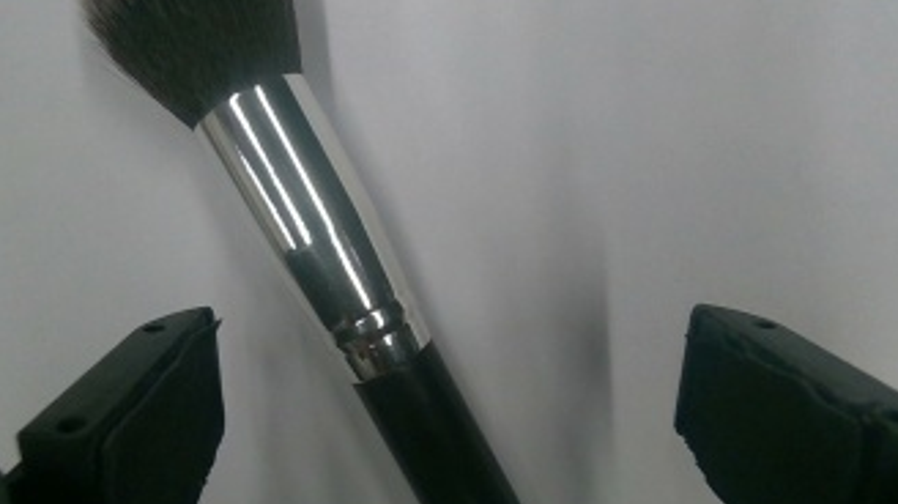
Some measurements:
will need to grip the silver ferrule, how wide is it
=> About 1.8 centimetres.
real length of the silver ferrule?
=> About 5.2 centimetres.
How far away from the viewer does the makeup brush sit?
=> About 9.2 centimetres.
